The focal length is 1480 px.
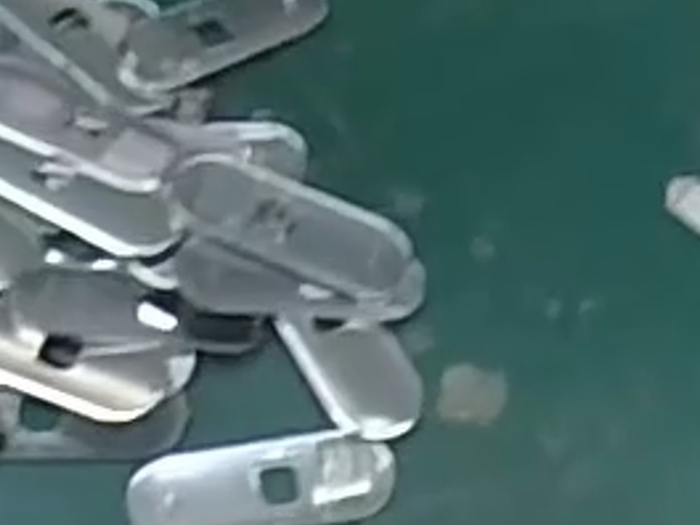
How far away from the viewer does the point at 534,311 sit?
1.006ft

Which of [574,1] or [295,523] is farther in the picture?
[574,1]

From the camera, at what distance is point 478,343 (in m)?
0.30

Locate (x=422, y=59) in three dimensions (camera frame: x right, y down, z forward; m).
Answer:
(0.017, -0.046, 0.337)

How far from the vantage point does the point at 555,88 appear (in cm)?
33.4

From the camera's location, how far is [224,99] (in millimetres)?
328

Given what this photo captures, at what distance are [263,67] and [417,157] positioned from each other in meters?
0.04

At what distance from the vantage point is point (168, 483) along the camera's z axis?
28.3 cm

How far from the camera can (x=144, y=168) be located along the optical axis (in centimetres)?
31.2

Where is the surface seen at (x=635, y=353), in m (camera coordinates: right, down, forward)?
(0.059, 0.019, 0.303)

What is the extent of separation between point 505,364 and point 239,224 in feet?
0.20

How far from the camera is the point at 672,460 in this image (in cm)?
29.2

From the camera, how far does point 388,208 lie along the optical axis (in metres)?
0.32

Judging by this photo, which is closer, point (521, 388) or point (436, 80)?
point (521, 388)

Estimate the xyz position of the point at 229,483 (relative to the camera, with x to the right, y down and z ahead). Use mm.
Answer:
(-23, 43, 284)

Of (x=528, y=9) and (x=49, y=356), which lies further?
(x=528, y=9)

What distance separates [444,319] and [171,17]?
9.4 cm

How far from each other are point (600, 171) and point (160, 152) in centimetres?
9.5

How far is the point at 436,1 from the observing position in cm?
34.6

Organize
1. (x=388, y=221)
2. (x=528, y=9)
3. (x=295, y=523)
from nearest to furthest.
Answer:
(x=295, y=523) < (x=388, y=221) < (x=528, y=9)

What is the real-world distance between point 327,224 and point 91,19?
0.243ft

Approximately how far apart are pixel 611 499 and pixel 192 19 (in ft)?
0.46

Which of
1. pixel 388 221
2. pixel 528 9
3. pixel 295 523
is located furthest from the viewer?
pixel 528 9
